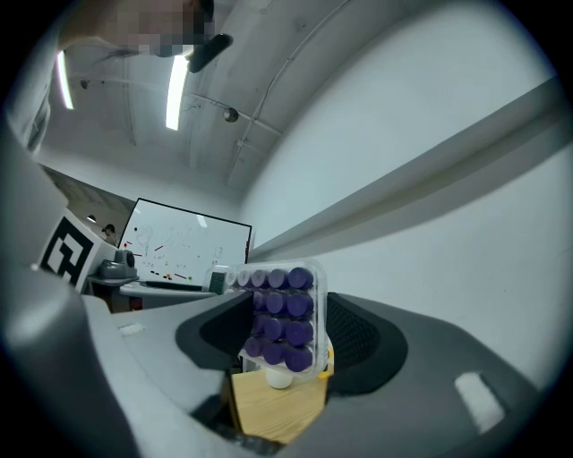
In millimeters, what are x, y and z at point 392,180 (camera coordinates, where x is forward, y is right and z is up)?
(395, 372, 163)

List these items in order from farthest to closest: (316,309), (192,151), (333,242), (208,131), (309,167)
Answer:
(192,151) → (208,131) → (309,167) → (333,242) → (316,309)

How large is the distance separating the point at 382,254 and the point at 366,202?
227 millimetres

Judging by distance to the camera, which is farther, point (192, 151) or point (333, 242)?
point (192, 151)

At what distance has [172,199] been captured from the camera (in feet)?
6.698

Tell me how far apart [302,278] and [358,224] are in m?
0.600

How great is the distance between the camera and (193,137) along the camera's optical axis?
1764 mm

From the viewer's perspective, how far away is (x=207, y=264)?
1005 mm

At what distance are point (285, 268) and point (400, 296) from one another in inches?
20.35

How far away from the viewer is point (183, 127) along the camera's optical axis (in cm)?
162.1

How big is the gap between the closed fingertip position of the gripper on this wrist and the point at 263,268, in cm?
2.2

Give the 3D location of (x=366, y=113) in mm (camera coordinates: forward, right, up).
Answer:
(493, 389, 558)

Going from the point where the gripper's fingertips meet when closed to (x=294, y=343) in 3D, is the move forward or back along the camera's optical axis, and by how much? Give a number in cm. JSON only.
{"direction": "back", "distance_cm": 3.0}

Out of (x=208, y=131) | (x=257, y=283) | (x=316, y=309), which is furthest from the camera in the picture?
(x=208, y=131)

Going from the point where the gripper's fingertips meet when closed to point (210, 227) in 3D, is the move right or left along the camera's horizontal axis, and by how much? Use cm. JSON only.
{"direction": "left", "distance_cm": 69.6}

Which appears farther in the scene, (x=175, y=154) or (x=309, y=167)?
(x=175, y=154)

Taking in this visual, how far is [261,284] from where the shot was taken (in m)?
0.107

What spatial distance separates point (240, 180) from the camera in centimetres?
256.3

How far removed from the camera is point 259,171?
6.807ft

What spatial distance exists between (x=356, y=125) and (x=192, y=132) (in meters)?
2.459

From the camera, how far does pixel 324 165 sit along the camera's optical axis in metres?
0.682

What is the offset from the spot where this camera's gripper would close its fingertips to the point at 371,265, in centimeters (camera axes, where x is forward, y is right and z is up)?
(38.5, 34.9, -10.9)

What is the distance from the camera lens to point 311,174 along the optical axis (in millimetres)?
770

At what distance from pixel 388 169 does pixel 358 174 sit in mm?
121

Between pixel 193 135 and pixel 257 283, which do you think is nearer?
pixel 257 283

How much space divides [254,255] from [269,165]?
44.27 inches

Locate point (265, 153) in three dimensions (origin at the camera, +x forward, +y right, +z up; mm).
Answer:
(1933, -348, 1129)
